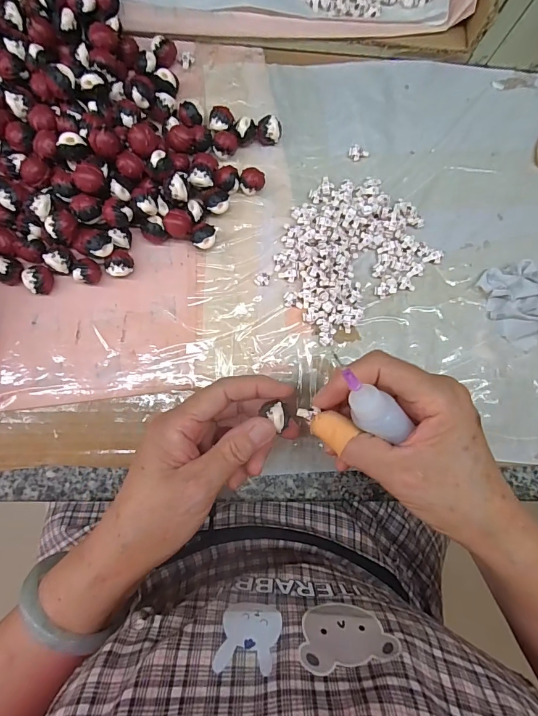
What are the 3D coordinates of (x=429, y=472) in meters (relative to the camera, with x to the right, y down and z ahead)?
(0.083, 0.059, 0.196)

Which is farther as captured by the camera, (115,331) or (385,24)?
(385,24)

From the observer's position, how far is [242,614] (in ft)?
0.696

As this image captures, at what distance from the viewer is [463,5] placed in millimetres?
319

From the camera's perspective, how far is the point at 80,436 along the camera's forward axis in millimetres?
278

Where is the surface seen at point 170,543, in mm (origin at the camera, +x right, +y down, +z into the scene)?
(-54, 101, 207)

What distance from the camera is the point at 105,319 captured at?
0.949 ft

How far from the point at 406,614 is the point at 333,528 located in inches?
4.81

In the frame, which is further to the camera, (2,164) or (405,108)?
(405,108)

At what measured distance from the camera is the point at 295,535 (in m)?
0.329

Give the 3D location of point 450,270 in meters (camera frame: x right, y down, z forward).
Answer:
(0.153, -0.074, 0.321)

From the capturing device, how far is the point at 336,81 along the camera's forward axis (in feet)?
1.103

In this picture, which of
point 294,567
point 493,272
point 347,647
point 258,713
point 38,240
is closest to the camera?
point 258,713

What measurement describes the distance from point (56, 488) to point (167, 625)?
5.18 inches

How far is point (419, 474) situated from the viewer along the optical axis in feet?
0.647

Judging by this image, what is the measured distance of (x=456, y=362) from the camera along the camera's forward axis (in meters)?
0.310

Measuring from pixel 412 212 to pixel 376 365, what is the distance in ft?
0.585

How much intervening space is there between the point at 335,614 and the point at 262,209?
0.288 metres

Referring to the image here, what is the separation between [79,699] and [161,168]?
0.315m

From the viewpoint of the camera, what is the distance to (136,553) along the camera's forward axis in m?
0.203

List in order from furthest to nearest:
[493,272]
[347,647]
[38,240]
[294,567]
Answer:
1. [493,272]
2. [38,240]
3. [294,567]
4. [347,647]

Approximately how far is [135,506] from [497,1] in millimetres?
456
